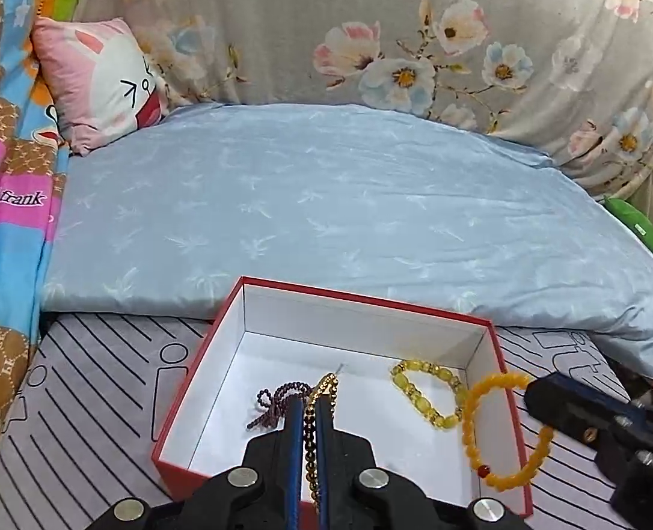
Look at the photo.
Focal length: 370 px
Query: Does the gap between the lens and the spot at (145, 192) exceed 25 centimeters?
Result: yes
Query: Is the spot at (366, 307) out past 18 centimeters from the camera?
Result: yes
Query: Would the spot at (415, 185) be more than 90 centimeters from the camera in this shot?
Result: no
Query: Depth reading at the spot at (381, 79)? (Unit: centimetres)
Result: about 96.6 centimeters
